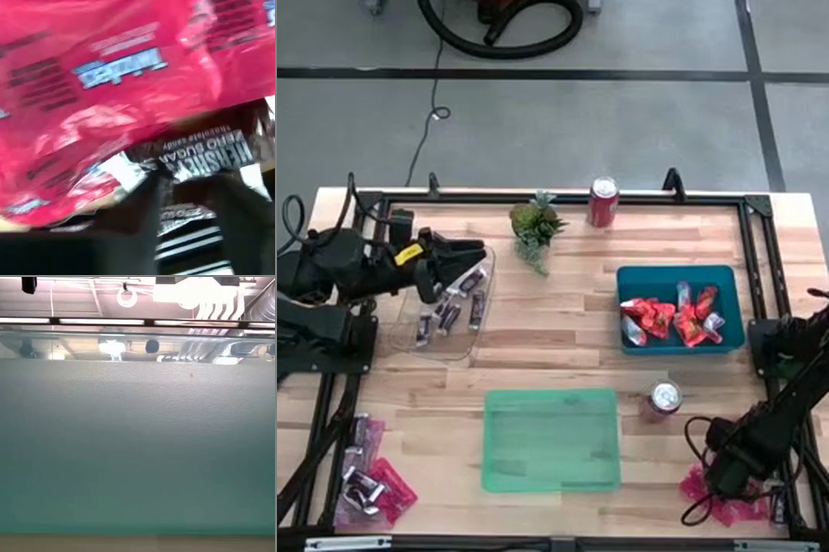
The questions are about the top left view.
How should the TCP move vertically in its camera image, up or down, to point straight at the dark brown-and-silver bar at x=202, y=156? Looks like up.
